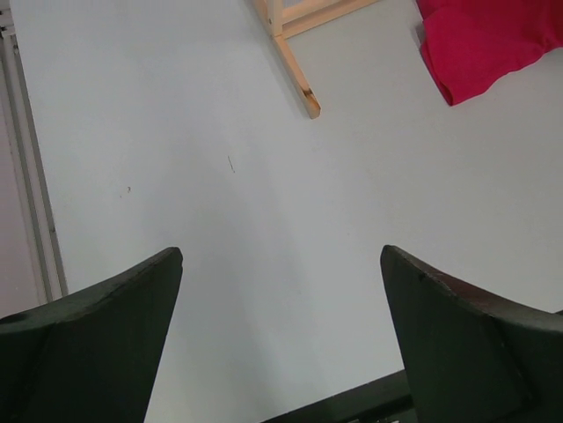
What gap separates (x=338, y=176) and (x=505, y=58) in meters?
0.294

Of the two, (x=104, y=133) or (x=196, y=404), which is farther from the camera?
(x=104, y=133)

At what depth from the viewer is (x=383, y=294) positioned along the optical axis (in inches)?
16.87

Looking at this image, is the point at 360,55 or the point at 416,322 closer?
the point at 416,322

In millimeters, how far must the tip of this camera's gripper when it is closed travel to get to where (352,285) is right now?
303

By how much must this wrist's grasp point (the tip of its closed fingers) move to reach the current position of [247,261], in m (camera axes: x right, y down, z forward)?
(-0.045, 0.042, 0.287)

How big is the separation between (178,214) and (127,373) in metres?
0.365

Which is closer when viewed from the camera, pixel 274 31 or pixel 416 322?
pixel 416 322

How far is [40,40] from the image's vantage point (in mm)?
498

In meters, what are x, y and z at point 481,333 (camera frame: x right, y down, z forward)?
(0.043, 0.026, 0.075)

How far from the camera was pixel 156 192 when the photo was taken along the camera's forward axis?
45.4 centimetres

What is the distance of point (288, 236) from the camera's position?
443mm

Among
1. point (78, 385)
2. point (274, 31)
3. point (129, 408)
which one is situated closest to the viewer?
point (78, 385)

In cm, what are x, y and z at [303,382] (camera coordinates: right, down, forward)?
(2.3, 20.1, 40.9)

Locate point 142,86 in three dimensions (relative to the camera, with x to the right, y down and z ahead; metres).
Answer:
(-0.202, -0.181, 0.484)

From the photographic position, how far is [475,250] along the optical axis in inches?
17.29

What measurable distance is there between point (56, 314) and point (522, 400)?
0.328 feet

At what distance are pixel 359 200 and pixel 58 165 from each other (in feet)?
1.336

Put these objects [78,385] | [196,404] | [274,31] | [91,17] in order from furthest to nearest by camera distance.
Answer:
[91,17], [274,31], [196,404], [78,385]

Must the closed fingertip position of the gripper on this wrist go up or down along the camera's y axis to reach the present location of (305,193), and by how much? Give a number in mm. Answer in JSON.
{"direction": "up", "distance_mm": 45}

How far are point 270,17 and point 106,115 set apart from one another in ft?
0.856

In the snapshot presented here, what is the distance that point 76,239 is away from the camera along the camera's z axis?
441mm

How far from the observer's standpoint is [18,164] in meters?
0.478

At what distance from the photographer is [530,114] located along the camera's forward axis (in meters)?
0.476

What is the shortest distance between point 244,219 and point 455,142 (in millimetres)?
306

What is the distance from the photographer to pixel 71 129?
0.470 metres

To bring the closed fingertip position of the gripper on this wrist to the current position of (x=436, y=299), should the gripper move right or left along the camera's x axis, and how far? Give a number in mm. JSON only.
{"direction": "right", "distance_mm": 45}
